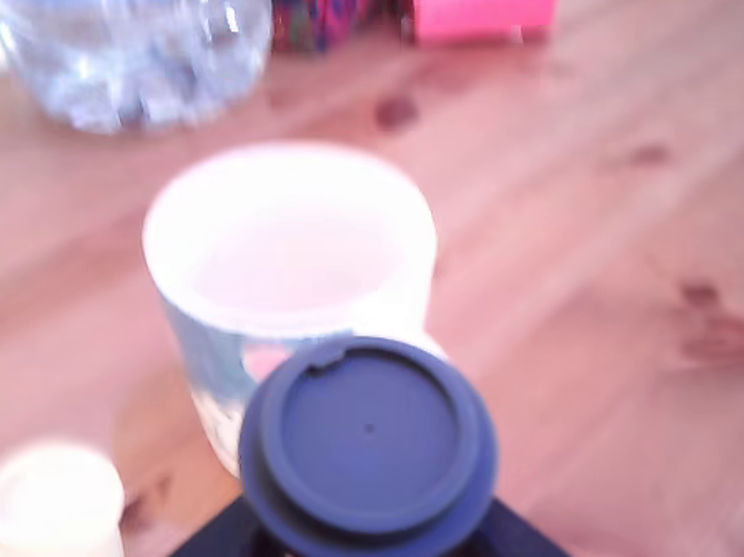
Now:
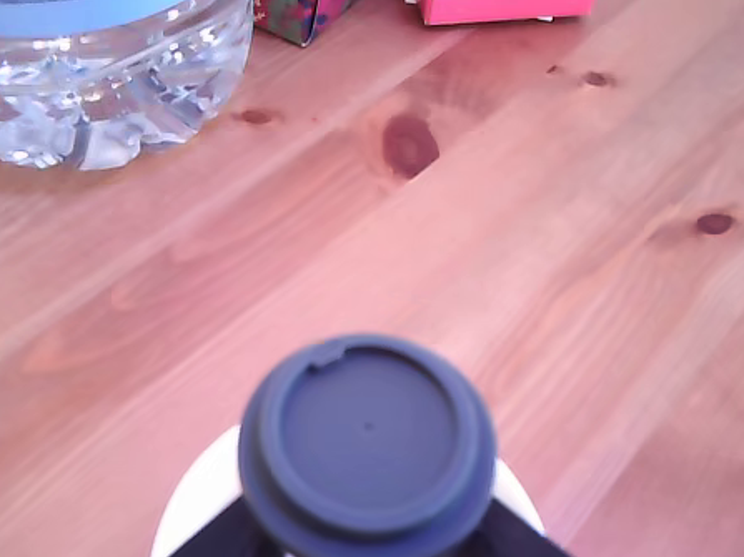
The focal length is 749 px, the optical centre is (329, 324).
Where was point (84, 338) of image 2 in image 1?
[129, 229]
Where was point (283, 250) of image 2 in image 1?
hidden
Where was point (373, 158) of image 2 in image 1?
[366, 122]
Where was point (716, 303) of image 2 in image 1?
[646, 205]
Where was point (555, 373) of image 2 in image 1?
[505, 249]
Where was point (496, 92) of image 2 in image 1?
[471, 80]
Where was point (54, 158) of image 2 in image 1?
[114, 119]
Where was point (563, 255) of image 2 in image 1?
[518, 178]
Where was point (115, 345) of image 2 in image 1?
hidden
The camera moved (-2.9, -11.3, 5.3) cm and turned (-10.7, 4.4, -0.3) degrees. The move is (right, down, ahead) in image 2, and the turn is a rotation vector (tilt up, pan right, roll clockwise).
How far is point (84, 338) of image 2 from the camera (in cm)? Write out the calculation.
Match in image 1: (129, 229)
Lens distortion: small
Without the rotation = (129, 229) rotated by (10.7, -4.4, 0.3) degrees = (56, 76)
Parallax in y = 76 - 338 = -262 px
Pixels from centre = 76 - 324 = -248 px
Depth = (focal length × move down - pixels from centre × move ahead) / parallax = (749 × (-11.3) - (-248) × 5.3) / (-262) = (-8463.7 - (-1314.4)) / (-262) = -7149.3 / (-262) = 27.3 cm
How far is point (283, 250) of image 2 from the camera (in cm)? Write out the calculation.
Match in image 1: hidden, so can't triangulate
Estimated depth ≈ 30.3 cm
